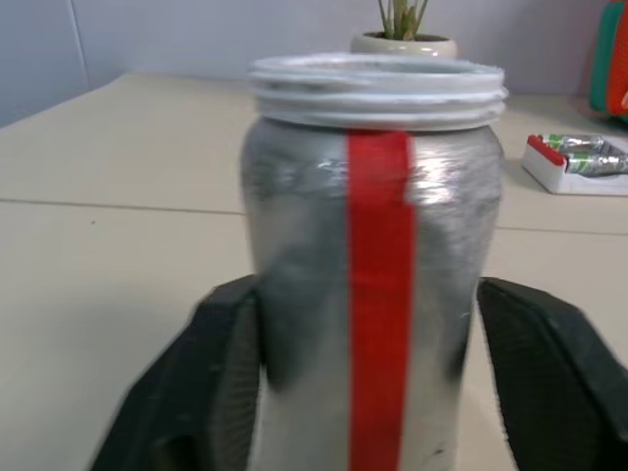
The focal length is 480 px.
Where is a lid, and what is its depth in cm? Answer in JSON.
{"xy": [368, 92], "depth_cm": 6.8}
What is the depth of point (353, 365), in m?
0.08
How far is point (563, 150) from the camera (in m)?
0.32
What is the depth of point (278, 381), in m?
0.09
